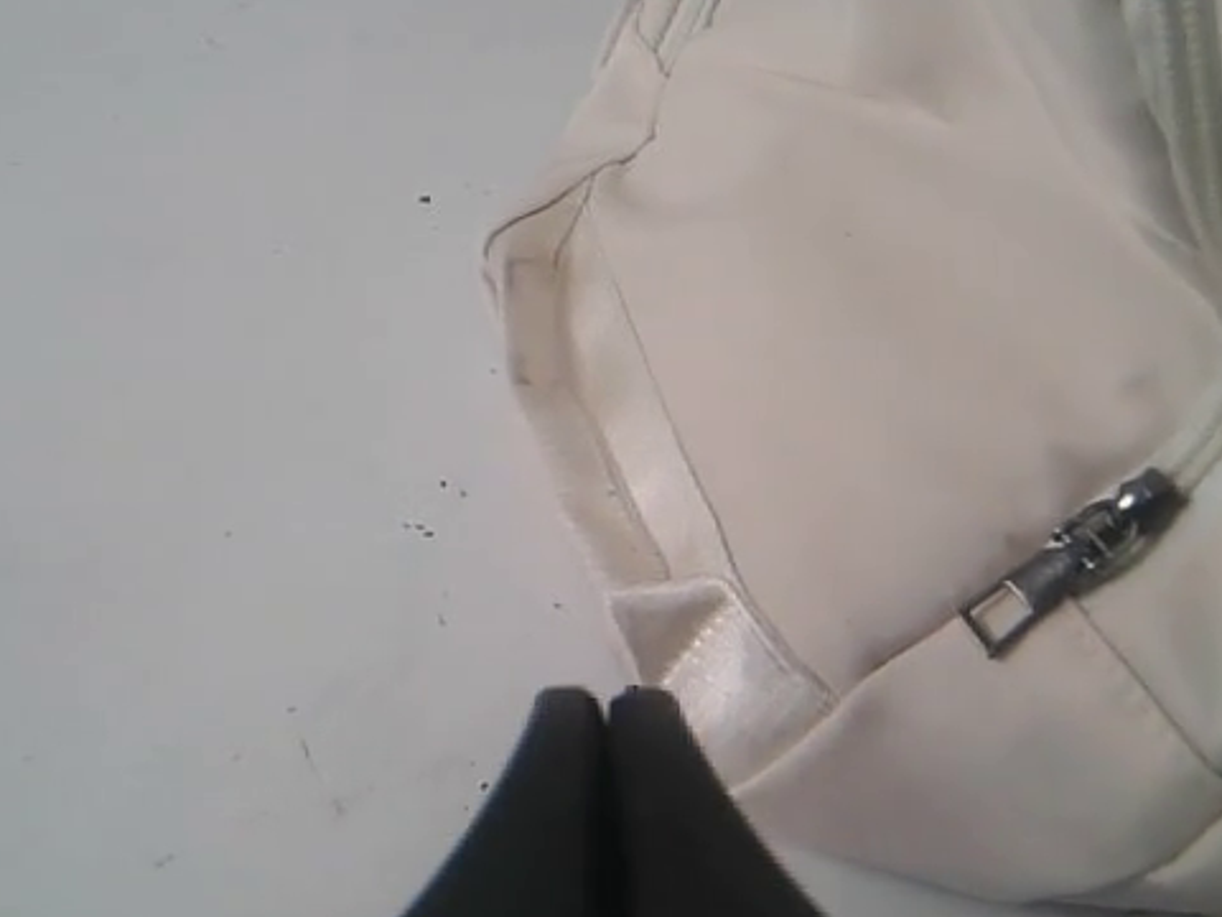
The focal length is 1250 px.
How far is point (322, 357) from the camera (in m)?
0.38
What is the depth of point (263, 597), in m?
0.31
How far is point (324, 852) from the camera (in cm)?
25.6
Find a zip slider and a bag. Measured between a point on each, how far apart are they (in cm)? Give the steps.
Zip slider: pixel (1090, 546), depth ≈ 21.5 cm
Bag: pixel (938, 464), depth ≈ 24.0 cm
Offset in the image plane ≈ 2.3 cm
Depth offset = 24.0 - 21.5 = 2.5 cm
Straight-line distance = √(offset in the image plane² + depth offset²) = √(2.3² + 2.5²) = 3.4 cm
